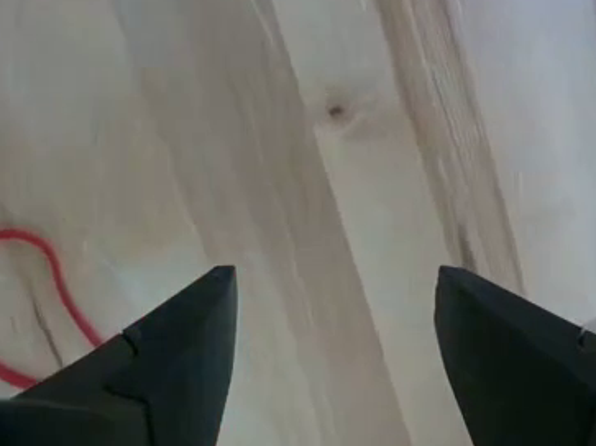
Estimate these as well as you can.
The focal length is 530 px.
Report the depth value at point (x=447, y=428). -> 20.2 cm
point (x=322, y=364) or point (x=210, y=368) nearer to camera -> point (x=210, y=368)
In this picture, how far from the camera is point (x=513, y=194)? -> 19.1 cm
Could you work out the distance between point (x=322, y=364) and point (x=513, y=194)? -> 9.1 cm
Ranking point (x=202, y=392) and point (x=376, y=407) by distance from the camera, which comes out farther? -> point (x=376, y=407)
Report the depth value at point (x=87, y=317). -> 15.9 cm
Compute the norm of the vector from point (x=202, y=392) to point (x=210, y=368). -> 0.5 cm
